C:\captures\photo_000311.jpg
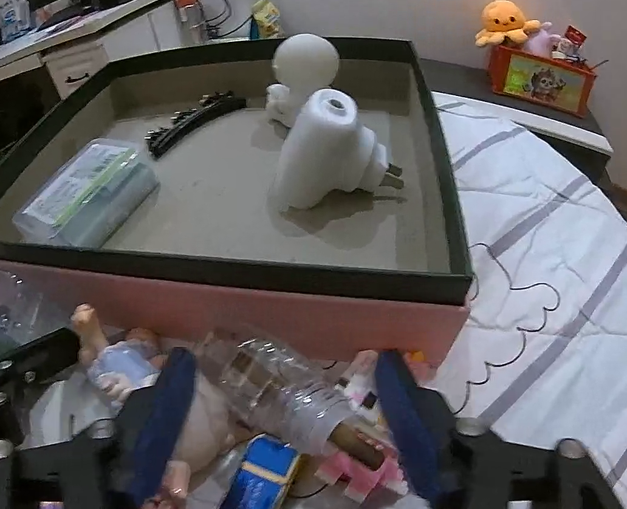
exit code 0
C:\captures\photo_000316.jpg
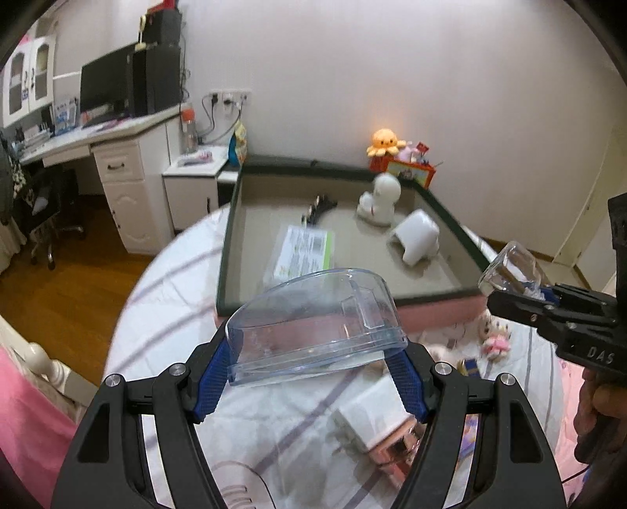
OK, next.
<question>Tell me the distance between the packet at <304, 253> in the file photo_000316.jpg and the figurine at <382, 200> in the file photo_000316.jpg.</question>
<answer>0.156 m</answer>
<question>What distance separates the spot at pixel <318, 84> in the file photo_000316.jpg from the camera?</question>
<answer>1.031 m</answer>
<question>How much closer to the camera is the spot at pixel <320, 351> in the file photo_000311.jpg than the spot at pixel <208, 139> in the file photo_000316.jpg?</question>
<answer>1.061 m</answer>
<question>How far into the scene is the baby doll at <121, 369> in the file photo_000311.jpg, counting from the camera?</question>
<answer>0.128 m</answer>
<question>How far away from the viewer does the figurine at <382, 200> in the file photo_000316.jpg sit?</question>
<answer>0.309 m</answer>
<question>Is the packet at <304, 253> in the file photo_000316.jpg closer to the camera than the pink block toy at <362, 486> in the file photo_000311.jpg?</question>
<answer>no</answer>
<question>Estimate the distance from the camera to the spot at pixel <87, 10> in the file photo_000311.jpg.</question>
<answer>0.981 m</answer>
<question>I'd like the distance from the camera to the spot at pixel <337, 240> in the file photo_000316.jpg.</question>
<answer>0.292 m</answer>
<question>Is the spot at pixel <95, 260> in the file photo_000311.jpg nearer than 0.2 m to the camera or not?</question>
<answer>yes</answer>
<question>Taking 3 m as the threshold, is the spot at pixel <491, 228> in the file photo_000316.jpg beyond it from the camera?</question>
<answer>no</answer>
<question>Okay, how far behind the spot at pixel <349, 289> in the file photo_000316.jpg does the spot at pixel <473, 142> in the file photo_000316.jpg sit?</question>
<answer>1.088 m</answer>
